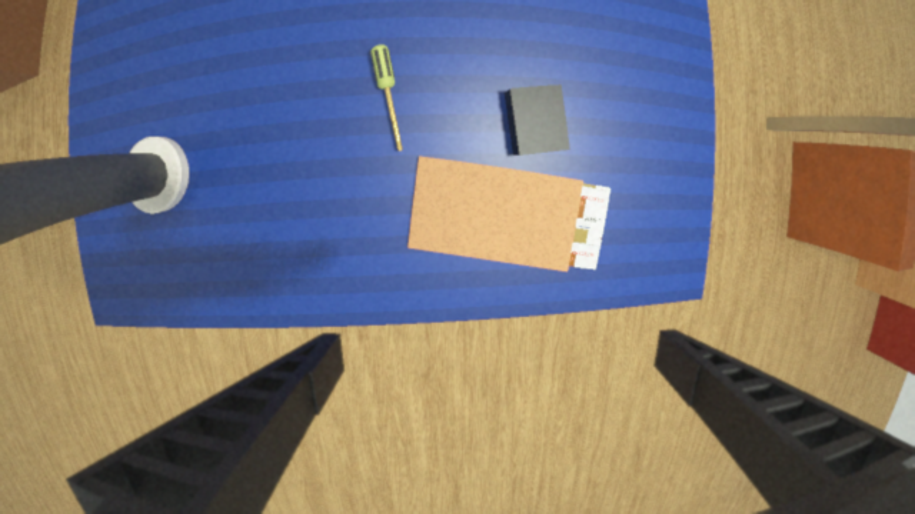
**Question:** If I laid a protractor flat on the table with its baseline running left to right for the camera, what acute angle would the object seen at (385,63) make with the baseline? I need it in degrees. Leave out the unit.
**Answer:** 78

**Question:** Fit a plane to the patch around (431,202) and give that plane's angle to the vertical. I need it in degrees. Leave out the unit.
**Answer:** 78

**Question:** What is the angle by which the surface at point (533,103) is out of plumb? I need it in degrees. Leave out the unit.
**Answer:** 90

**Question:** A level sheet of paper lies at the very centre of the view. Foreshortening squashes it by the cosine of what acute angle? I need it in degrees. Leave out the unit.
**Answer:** 15

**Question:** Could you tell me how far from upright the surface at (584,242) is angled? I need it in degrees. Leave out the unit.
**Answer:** 90

